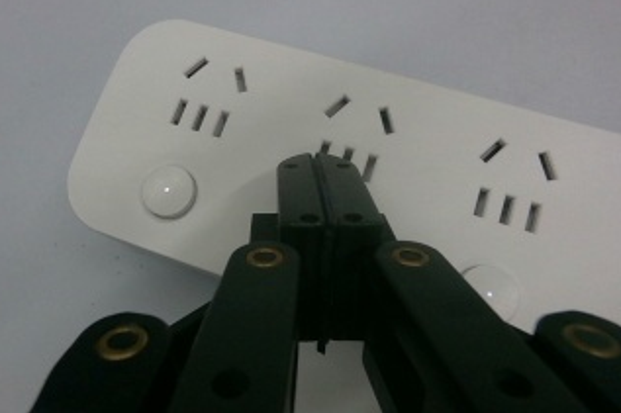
To slide the power strip toward the centre of the photo, which side of it should I push, left or right?
Answer:
right
If the photo were flipped horizontally, which side would the round button @ (x=169, y=188) be on, left or right?
Answer:
right
Tap the power strip on its side nearest the round button @ (x=169, y=188). Does it scoot right or left as the camera sees it?
Answer:
right
